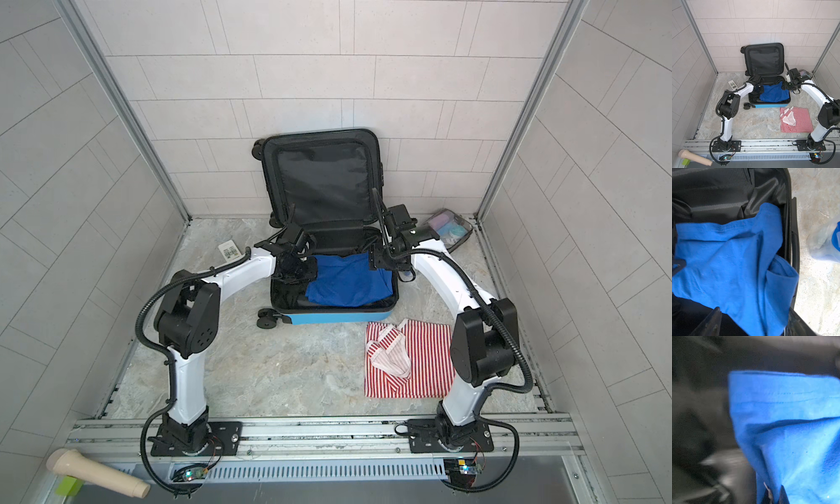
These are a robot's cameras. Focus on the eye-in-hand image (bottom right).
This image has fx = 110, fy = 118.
| distance from camera to point (x=797, y=394) | 9.3 cm |
| the blue shirt seen at (x=823, y=441) distance from lens | 9.6 cm |
| distance from the blue shirt seen at (x=823, y=441) to point (x=753, y=338) | 11.5 cm |
